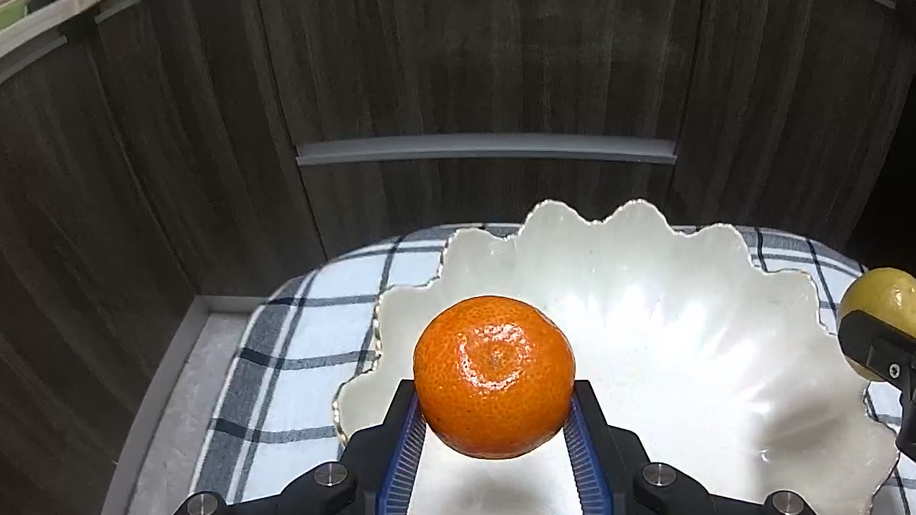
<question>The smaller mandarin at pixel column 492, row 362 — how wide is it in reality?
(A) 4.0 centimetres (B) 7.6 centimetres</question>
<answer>(A)</answer>
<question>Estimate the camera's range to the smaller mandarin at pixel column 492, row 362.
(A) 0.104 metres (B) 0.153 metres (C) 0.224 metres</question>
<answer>(A)</answer>
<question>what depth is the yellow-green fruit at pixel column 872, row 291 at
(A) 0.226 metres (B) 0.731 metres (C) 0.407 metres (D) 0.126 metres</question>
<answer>(D)</answer>
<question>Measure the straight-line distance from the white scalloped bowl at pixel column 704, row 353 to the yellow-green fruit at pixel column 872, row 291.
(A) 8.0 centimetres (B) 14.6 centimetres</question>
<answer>(B)</answer>
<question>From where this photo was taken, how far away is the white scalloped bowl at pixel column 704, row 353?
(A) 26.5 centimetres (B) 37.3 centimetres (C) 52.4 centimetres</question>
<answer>(A)</answer>
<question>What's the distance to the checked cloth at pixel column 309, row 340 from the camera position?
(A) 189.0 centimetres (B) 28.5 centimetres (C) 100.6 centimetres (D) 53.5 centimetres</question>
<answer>(B)</answer>
